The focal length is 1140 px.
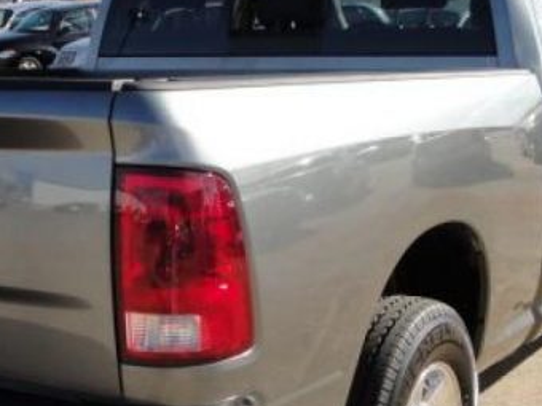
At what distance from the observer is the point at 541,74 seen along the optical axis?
4.00m

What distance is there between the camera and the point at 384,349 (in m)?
2.94

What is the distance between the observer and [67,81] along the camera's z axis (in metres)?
2.40

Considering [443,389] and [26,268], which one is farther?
[443,389]

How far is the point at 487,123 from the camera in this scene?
11.4 ft

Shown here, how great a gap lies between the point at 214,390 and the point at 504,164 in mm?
1561

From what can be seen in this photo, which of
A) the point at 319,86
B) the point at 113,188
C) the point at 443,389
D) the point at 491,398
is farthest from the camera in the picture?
the point at 491,398

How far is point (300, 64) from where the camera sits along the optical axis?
4.39m

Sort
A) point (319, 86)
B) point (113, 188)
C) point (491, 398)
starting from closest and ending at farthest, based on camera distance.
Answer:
point (113, 188), point (319, 86), point (491, 398)

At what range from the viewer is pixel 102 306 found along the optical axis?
2.33 metres

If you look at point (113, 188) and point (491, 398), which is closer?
point (113, 188)

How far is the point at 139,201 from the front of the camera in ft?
7.52

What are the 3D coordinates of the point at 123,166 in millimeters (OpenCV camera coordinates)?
(-298, -74, 2295)

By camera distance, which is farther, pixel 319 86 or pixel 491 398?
pixel 491 398

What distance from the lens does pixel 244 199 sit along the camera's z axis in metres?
2.37

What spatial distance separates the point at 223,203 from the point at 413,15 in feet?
7.06

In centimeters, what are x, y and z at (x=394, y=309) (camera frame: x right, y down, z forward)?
(33, 29, 308)

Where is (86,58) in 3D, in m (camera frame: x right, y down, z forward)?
(-0.80, -0.63, 4.95)

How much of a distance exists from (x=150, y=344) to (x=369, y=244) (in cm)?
74

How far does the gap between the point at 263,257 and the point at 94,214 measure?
0.38 meters

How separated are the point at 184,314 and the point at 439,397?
50.0 inches

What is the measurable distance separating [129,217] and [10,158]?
31 cm

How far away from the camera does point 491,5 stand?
13.4ft
